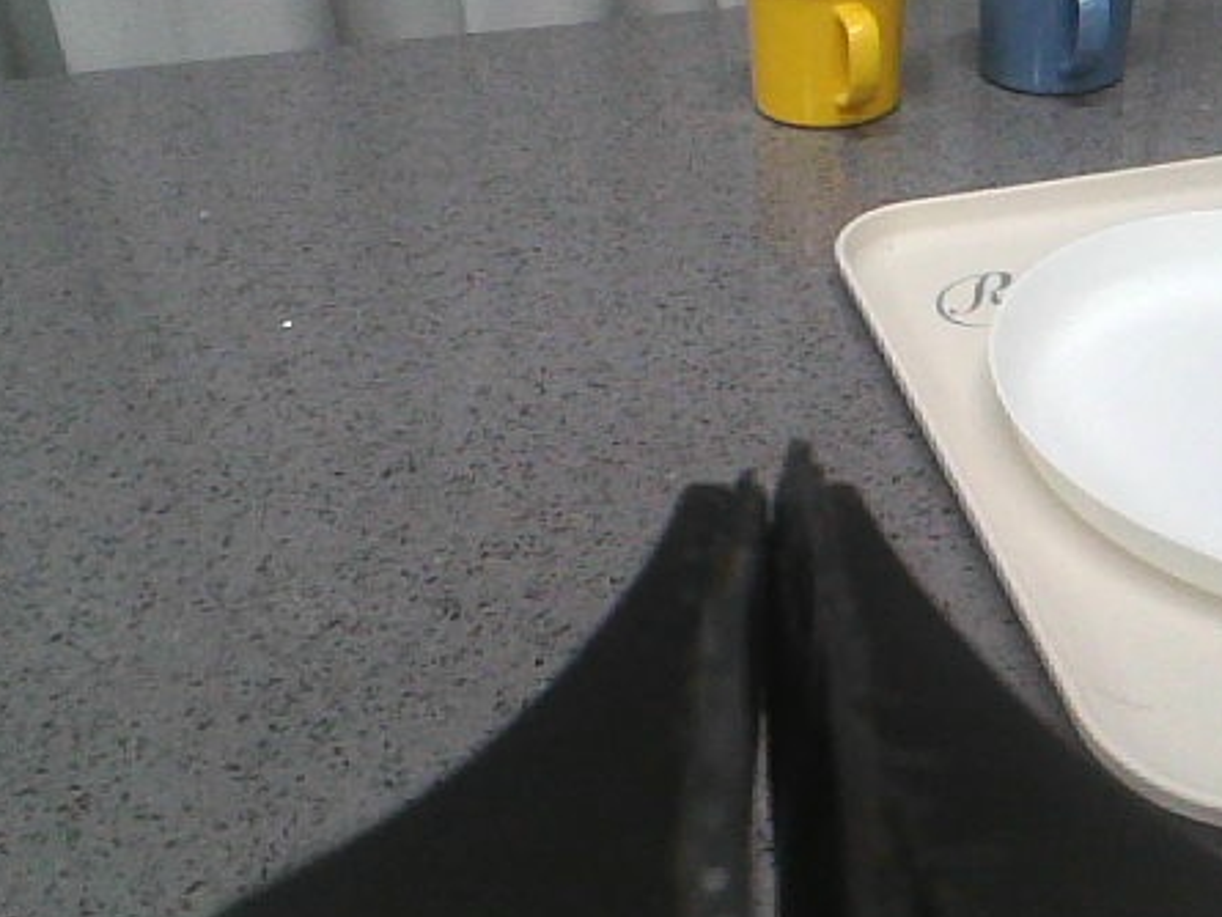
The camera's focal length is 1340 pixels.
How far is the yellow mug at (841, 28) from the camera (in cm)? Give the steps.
Actual span ≈ 6.6 cm
Endpoints: (751, 28), (902, 28)
Apparent span = 902 − 751 = 151 px
Depth = focal length × actual span / apparent span = 1340 × 6.6 / 151 = 58.6 cm
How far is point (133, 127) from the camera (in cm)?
61.8
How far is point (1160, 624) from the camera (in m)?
0.321
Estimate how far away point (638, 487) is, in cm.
37.5
